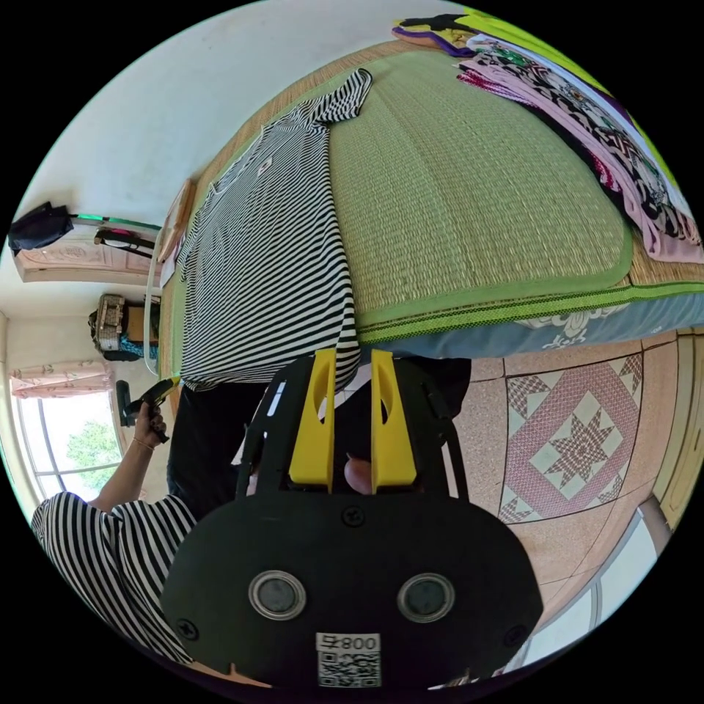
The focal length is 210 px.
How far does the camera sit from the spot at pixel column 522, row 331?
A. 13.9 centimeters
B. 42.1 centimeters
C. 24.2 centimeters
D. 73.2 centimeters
A.
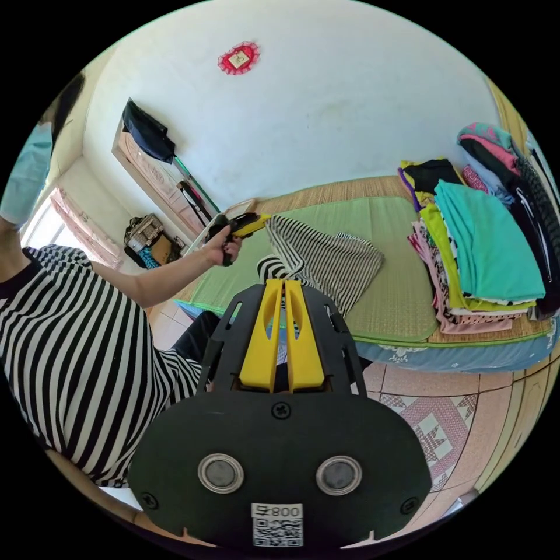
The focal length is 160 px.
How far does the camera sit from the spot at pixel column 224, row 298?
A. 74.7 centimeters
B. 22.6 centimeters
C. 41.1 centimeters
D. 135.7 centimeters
A.
